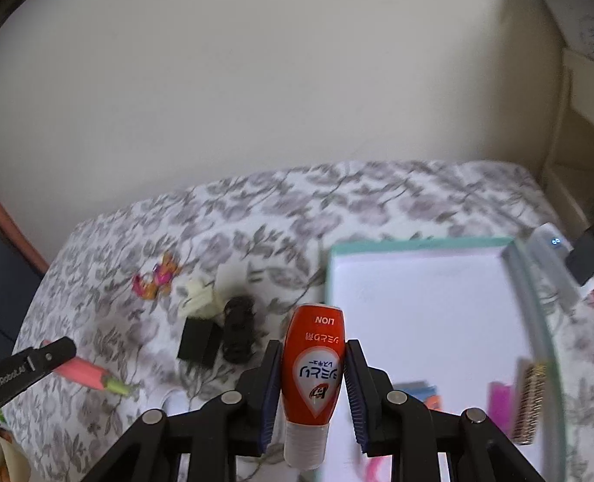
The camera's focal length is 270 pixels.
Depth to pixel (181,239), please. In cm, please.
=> 43.1 cm
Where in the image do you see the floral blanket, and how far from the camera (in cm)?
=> (262,215), 40.7 cm
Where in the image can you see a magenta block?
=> (500,408)
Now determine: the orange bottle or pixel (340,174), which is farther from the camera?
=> pixel (340,174)
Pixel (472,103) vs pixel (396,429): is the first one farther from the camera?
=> yes
